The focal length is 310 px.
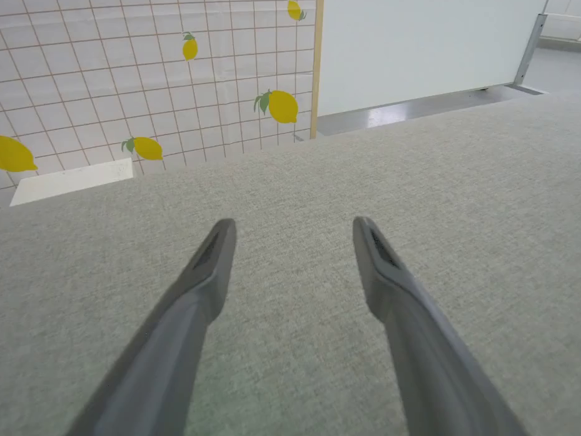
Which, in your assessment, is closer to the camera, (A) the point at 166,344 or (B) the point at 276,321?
(A) the point at 166,344

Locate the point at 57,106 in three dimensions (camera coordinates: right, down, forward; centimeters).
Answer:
(-44.7, -21.5, 55.2)

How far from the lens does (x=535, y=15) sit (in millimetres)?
1200

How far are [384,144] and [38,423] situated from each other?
0.877ft

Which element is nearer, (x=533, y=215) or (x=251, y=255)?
(x=251, y=255)

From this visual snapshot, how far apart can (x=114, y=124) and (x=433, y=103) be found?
1.199m

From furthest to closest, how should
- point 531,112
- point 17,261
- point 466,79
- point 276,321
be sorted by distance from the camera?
point 466,79, point 531,112, point 17,261, point 276,321

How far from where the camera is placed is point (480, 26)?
1117 mm

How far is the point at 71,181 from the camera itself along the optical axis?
601 mm

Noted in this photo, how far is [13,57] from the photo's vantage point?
18.86 inches

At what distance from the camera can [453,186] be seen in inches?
8.00

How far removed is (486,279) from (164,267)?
0.496ft

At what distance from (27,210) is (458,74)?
1.450 m

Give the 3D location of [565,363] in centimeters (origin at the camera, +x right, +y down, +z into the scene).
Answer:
(10.1, 5.3, 11.1)

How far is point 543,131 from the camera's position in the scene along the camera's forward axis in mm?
285

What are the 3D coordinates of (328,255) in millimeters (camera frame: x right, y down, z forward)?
(19, 18, 153)

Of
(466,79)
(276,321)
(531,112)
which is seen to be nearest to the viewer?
(276,321)

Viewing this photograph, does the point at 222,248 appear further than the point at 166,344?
Yes

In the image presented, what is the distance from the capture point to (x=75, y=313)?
126mm

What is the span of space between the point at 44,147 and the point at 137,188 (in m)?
0.554

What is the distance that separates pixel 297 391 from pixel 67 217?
172mm

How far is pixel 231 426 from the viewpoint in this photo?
0.312 feet

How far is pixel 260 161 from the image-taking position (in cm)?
23.9
